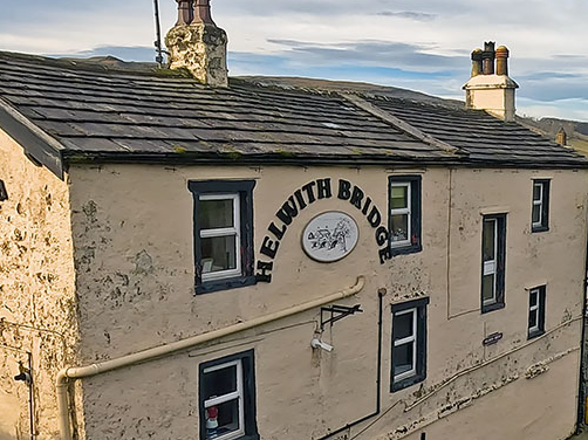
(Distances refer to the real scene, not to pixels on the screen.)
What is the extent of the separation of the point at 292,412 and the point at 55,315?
3.82m

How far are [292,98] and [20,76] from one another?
195 inches

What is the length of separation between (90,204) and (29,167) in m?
0.78

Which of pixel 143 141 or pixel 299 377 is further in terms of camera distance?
pixel 299 377

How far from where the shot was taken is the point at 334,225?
11.1 meters

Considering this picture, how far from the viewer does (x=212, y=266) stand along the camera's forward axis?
31.7ft

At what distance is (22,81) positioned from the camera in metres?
9.55

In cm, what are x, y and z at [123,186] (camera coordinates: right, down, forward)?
(-181, -35, 847)

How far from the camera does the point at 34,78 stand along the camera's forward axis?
9.93m

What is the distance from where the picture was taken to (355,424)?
1174 cm

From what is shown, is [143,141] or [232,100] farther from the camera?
[232,100]

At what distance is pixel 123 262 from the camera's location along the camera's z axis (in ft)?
27.8

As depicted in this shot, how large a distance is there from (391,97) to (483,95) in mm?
3411

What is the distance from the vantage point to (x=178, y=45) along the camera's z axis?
12.8 m

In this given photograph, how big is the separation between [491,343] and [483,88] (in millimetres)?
7137

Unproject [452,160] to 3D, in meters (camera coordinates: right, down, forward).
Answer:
(2.70, -1.00, 13.23)

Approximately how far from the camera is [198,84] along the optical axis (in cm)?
1228

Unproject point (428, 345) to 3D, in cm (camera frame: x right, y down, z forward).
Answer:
(229, 214, 1309)

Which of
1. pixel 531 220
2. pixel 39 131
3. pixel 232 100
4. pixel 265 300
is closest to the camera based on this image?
pixel 39 131

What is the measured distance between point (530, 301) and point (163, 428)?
968cm

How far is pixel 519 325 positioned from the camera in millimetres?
15653

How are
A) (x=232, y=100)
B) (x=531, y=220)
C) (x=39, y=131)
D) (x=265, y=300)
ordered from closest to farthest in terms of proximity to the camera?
(x=39, y=131), (x=265, y=300), (x=232, y=100), (x=531, y=220)

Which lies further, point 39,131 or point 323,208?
point 323,208
